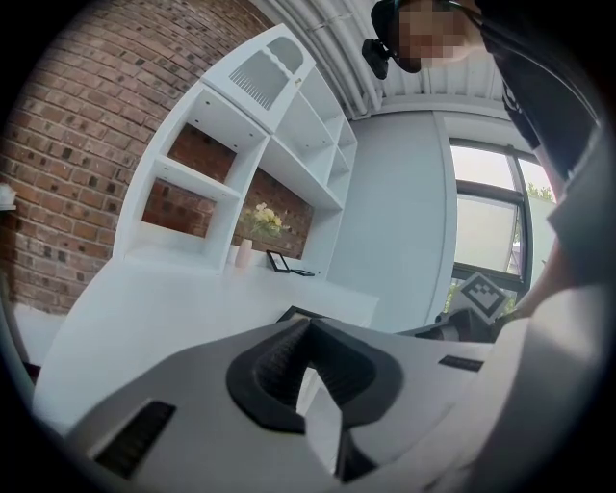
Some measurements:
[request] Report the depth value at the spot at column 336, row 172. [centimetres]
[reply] 103.4 centimetres
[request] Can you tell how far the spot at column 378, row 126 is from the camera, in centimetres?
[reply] 127.5 centimetres
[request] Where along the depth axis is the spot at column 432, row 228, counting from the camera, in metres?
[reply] 0.881 metres
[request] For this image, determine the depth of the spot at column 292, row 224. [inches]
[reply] 41.3 inches
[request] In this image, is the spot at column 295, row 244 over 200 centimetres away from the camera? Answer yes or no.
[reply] No
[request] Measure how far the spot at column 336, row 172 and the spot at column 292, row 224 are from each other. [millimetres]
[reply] 527 millimetres
